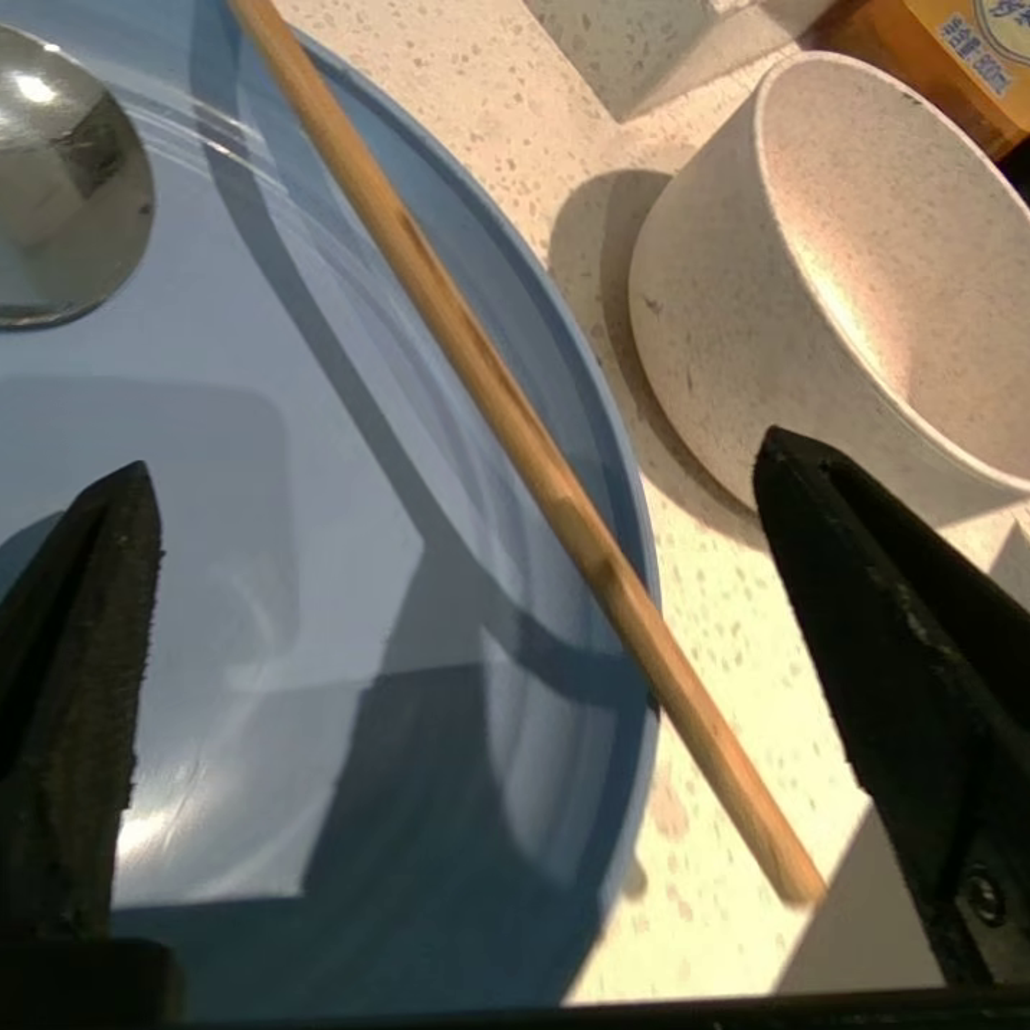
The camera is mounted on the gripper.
Q: Would the cream-white speckled bowl at pixel (790, 275) be narrow enough to fit between fingers spread 120 millimeters apart? Write 1 for yes and 0 for no.
A: 1
Q: Compared with the light-blue plate at pixel (394, 745), is the cream-white speckled bowl at pixel (790, 275) on the right or the left in the picture?
A: right
Q: To land on the light-blue plate at pixel (394, 745), should the cream-white speckled bowl at pixel (790, 275) move up or down on screen?
A: down
